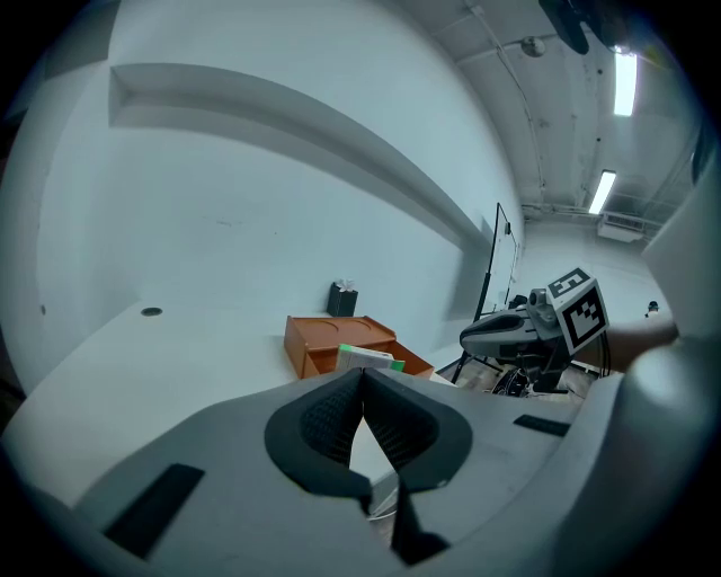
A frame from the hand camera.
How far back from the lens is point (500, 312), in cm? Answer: The z-distance from the camera to point (500, 312) is 24.1 cm.
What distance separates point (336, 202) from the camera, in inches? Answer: Point (336, 202) appears at a camera distance of 31.5 in.
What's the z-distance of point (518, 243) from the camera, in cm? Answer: Along the camera's viewing axis, point (518, 243) is 339.9 cm out.
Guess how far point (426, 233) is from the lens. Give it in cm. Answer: In this image, the depth of point (426, 233) is roughly 127.1 cm.
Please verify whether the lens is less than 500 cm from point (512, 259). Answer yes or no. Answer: Yes.
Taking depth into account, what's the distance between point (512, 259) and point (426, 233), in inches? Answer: In the real scene, point (512, 259) and point (426, 233) are separated by 80.1 in, point to point.
